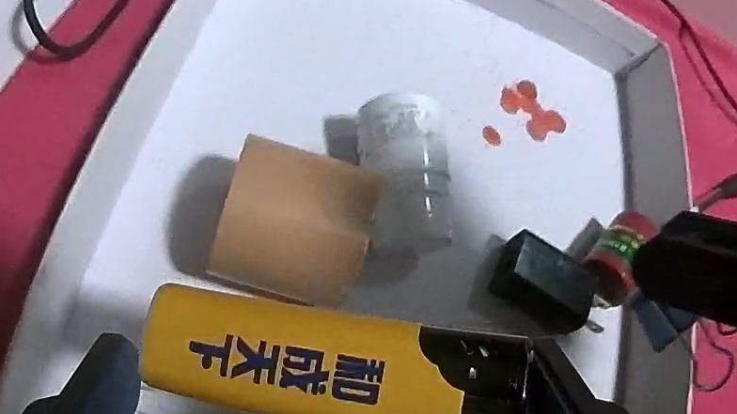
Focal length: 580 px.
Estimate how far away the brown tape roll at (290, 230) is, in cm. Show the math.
Real span ~ 4.9 cm
Opposite edges: (224, 203), (369, 247)
Span in pixels = sqrt((369 - 224)**2 + (247 - 203)**2) = 152 px
Distance = focal length * real span / span in pixels = 580 * 4.9 / 152 = 18.7 cm
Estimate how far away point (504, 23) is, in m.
0.317
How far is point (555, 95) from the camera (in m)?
0.304
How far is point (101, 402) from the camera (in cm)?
9.4
